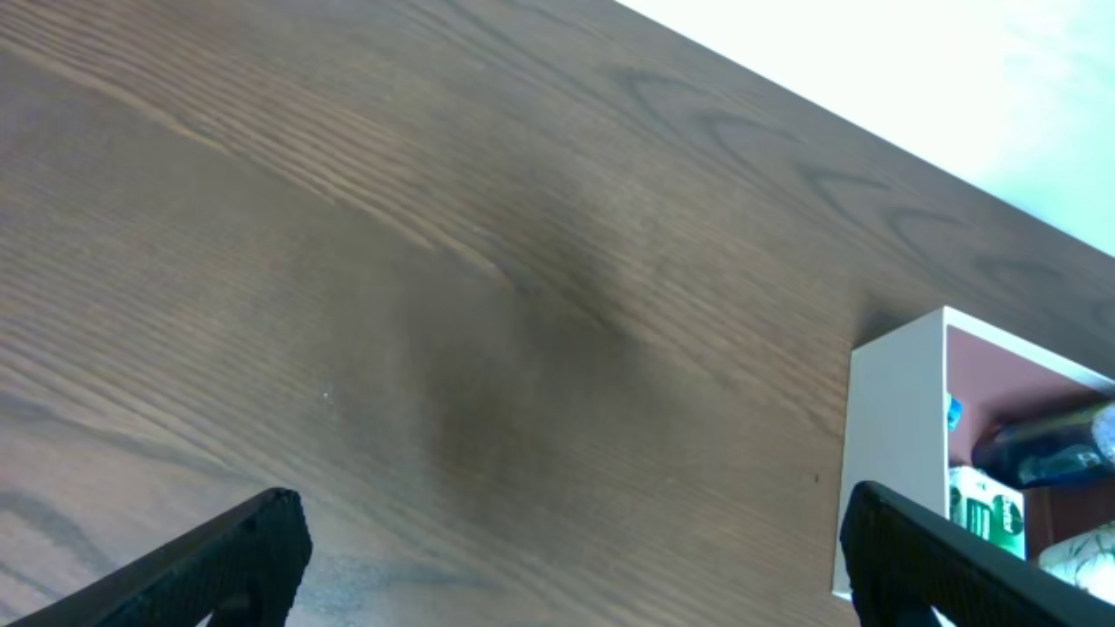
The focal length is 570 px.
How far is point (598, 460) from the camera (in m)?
0.37
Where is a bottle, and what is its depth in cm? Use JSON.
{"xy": [1054, 450], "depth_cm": 39.6}
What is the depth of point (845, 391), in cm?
44.5
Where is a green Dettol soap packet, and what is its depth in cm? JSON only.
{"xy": [985, 504], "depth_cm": 39.7}
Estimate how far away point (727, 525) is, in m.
0.38
